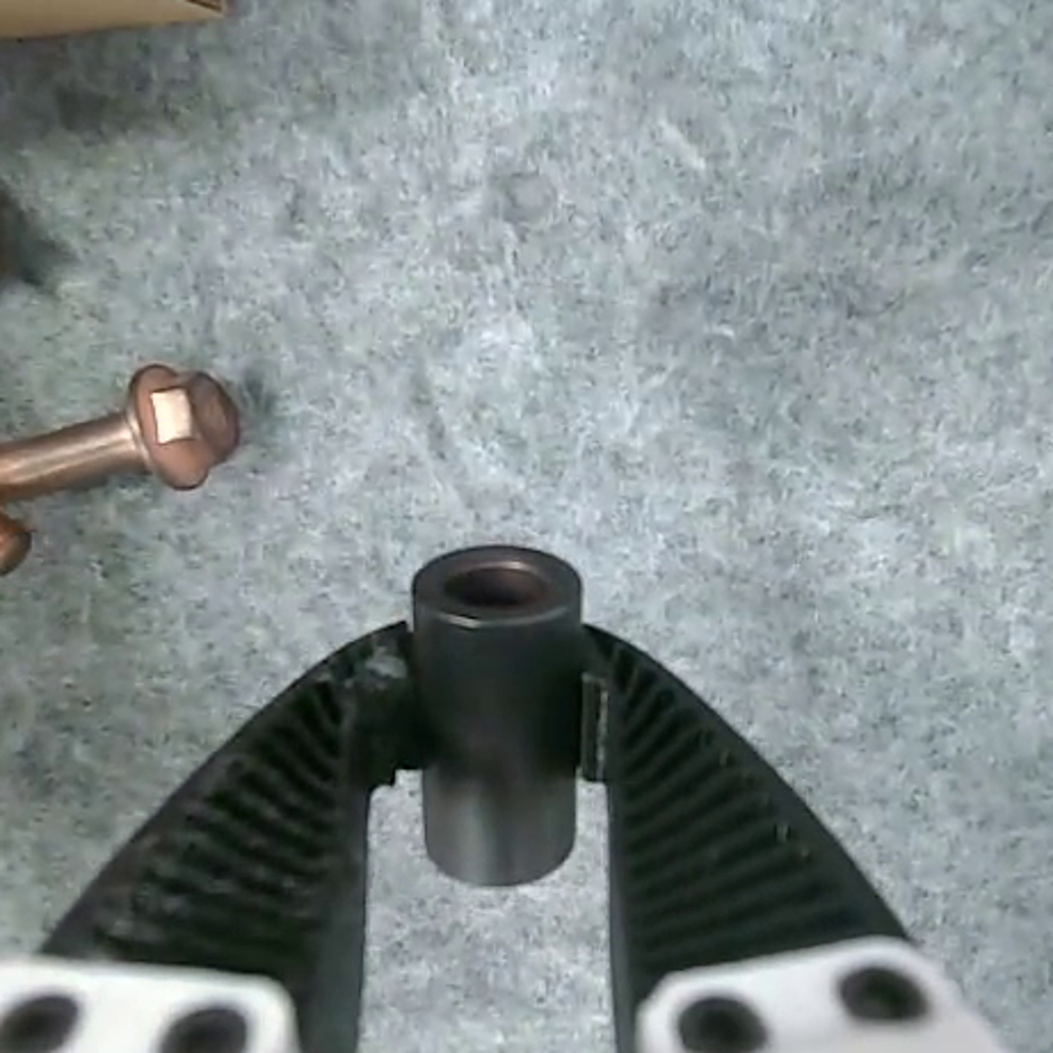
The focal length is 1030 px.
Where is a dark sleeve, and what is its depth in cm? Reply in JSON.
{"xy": [501, 636], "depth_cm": 11.5}
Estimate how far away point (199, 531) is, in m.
0.178
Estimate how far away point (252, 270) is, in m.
0.163
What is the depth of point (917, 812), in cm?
19.3
